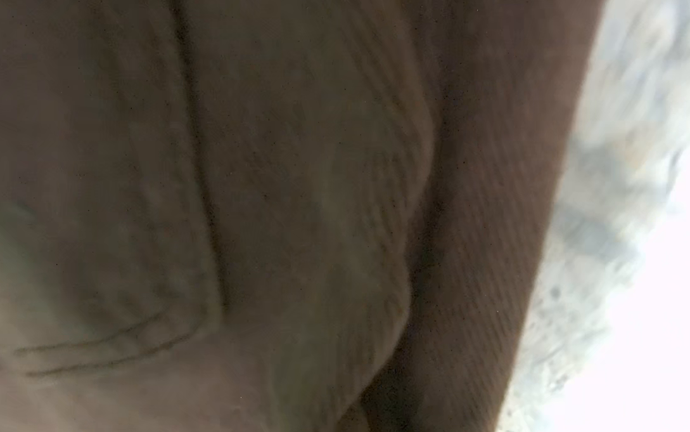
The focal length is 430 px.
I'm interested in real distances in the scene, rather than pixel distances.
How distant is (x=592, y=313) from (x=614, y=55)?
1.58 inches

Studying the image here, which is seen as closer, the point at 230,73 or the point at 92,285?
the point at 230,73

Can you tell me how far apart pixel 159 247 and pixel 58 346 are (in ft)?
0.13

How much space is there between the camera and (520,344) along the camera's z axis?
78mm

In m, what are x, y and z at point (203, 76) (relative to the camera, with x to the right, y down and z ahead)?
(-0.023, -0.021, 0.075)

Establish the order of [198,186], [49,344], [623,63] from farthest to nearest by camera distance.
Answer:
[49,344], [198,186], [623,63]

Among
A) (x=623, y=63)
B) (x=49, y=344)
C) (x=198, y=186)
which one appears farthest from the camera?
(x=49, y=344)

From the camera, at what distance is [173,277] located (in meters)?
0.09

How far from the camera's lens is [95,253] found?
0.09 metres

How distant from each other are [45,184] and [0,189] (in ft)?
0.04

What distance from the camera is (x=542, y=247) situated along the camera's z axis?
7.0cm

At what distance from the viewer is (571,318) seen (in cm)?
7.5

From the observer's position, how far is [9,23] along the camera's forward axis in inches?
3.12

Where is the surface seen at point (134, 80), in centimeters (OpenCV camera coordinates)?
(-3.4, -2.0, 7.7)

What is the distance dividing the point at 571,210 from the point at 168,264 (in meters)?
0.08

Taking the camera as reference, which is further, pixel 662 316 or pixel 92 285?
pixel 92 285

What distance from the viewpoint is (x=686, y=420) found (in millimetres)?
72

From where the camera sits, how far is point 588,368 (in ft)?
0.25

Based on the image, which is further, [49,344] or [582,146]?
[49,344]

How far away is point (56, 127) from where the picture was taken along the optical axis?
8.4 cm

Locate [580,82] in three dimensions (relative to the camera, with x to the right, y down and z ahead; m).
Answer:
(0.034, -0.017, 0.061)

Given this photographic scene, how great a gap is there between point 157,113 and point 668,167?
0.269 ft
